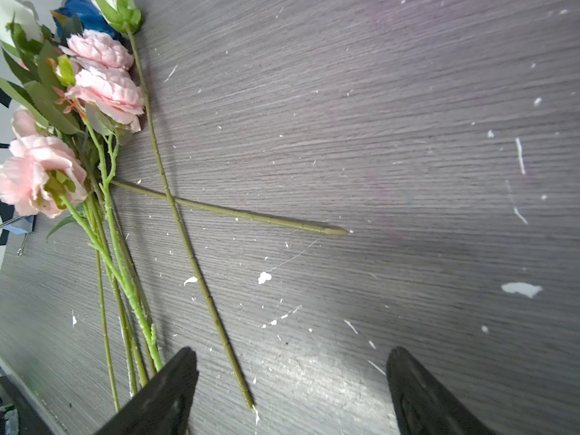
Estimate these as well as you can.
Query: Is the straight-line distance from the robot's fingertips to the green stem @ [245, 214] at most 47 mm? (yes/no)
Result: No.
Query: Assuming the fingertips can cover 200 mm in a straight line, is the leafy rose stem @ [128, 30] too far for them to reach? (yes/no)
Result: Yes.
